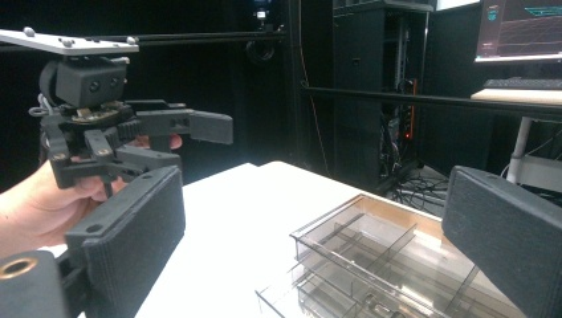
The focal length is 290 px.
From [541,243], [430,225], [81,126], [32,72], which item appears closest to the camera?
[541,243]

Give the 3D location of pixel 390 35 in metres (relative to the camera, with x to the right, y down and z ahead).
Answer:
(0.668, -0.753, 1.744)

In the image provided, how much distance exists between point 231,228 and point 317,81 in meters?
1.166

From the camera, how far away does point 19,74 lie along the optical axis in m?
0.831

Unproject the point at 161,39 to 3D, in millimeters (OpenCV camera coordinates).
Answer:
(-434, -435, 1040)

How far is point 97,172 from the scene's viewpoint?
17.3 cm

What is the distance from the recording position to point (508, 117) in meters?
1.513

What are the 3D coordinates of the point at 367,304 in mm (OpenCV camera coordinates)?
(75, 125, 246)

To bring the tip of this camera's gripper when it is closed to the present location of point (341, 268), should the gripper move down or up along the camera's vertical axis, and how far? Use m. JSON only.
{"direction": "down", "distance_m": 0.096}

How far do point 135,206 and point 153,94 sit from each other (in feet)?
3.764

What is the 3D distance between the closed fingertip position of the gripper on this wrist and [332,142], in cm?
156.3

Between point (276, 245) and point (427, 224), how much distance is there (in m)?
0.221

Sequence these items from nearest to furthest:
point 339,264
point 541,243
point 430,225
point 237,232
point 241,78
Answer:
point 541,243 → point 339,264 → point 430,225 → point 237,232 → point 241,78

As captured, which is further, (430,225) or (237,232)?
(237,232)

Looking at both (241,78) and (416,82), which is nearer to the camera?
(241,78)

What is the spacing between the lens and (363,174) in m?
1.746

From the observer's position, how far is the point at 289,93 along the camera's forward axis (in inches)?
58.86

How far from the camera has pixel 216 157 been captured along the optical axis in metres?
1.348

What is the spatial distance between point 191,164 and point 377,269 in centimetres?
109.7

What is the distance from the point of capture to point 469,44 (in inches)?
64.65

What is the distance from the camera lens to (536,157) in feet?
4.806

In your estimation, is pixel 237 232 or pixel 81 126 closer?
pixel 81 126

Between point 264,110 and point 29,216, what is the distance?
1.305m

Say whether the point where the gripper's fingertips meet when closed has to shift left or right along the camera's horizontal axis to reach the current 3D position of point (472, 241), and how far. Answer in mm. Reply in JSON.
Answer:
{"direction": "right", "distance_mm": 49}

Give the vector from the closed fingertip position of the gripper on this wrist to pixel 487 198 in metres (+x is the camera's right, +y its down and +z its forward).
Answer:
(0.049, 0.005, -0.032)

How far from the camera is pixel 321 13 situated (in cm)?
139.2

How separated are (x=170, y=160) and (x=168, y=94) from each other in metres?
1.064
